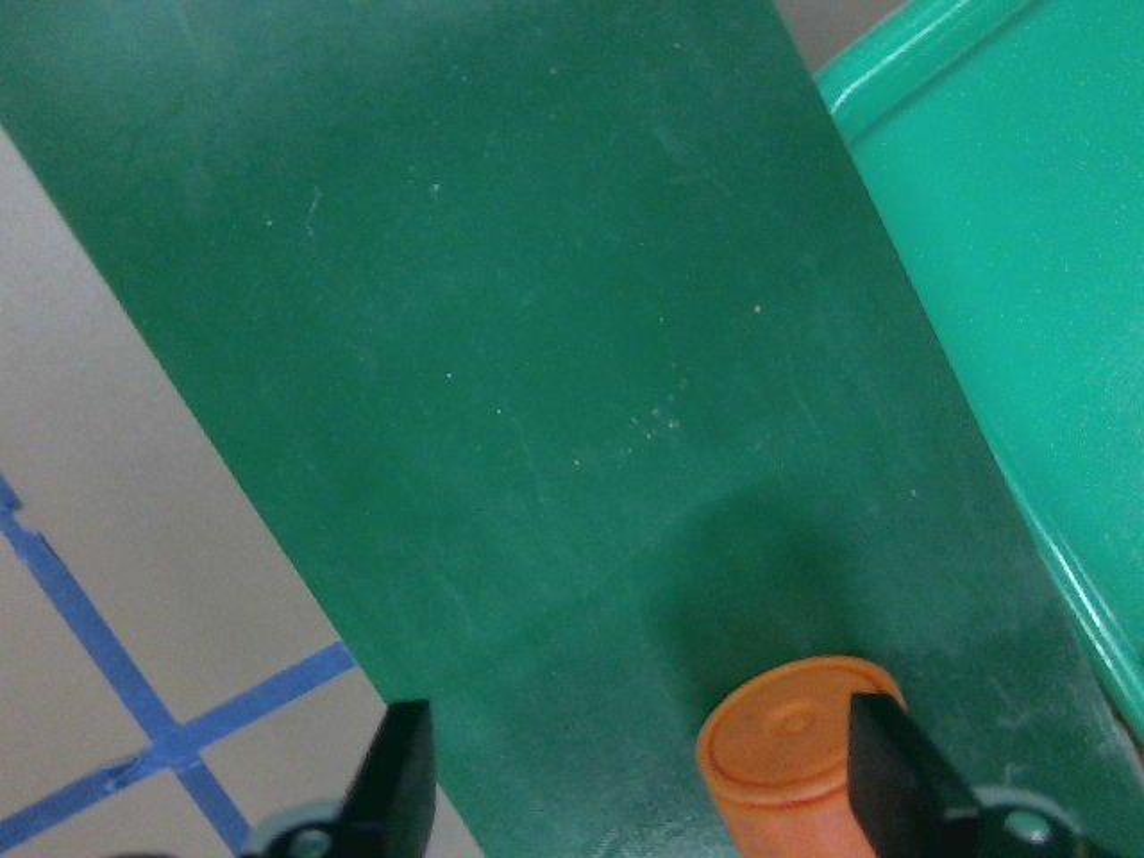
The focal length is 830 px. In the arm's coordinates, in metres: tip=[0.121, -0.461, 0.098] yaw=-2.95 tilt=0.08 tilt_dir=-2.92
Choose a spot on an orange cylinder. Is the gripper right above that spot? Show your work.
Orange cylinder: at (776, 740)
Where the gripper would land: (613, 657)
Offset right in the image ≈ 0.032 m
Offset up in the image ≈ -0.012 m
Image right, in the arm's axes = (cos(yaw), sin(yaw)) = (cos(-2.95), sin(-2.95)) = (-0.982, -0.190)
Image up, in the arm's axes = (-sin(yaw), cos(yaw)) = (0.190, -0.982)
Move = offset right · image right + offset up · image up = 0.032 · (-0.982, -0.190) + (-0.012) · (0.190, -0.982) = (-0.034, 0.006) m
New position = tip + move = (0.121, -0.461) + (-0.034, 0.006) = (0.087, -0.455) m
Length of the move = √((-0.034)² + 0.006²) = 0.035 m
Lined up (within 0.02 m)? 0.035 ≥ 0.02, so no
